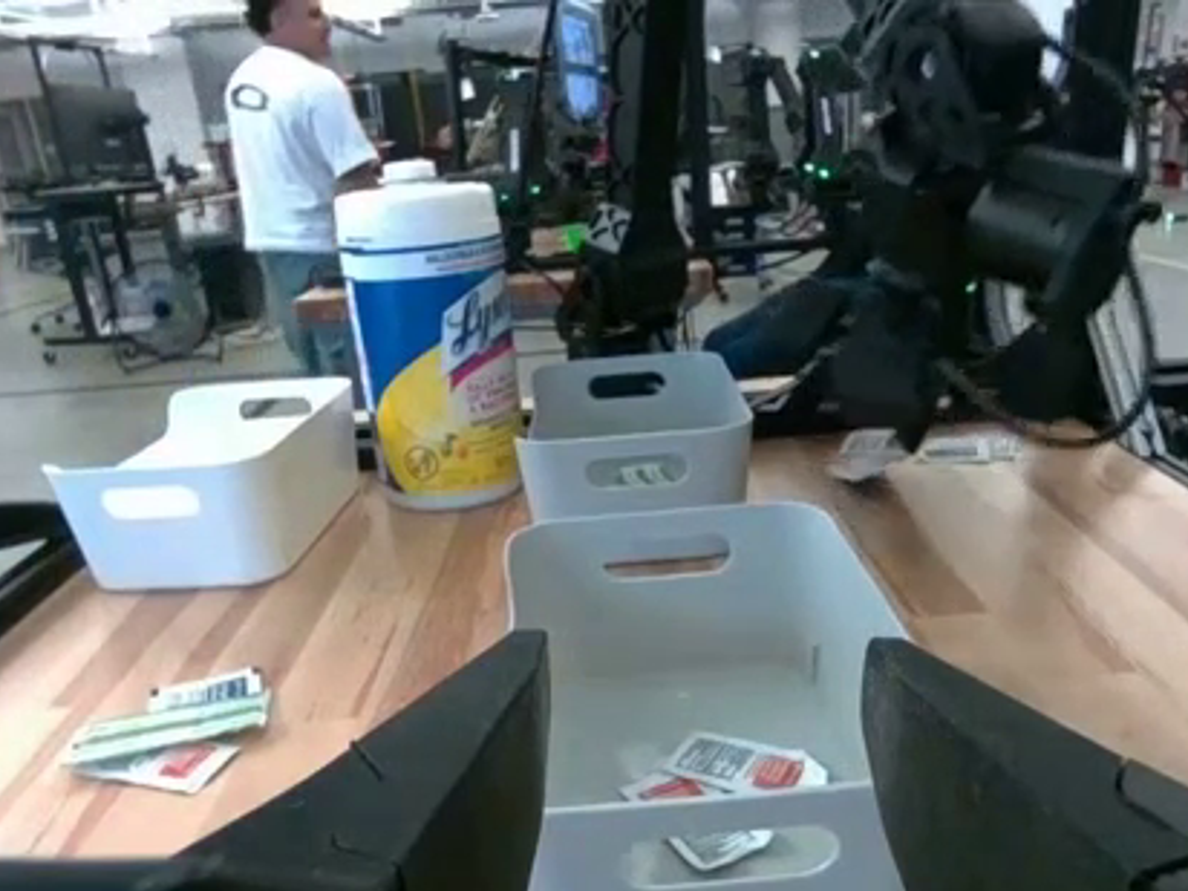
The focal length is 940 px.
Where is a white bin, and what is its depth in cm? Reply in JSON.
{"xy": [206, 514], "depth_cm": 58.0}
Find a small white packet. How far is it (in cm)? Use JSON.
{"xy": [180, 768], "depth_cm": 42.0}
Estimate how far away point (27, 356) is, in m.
4.438
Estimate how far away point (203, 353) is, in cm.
431.5
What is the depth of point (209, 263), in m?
4.290
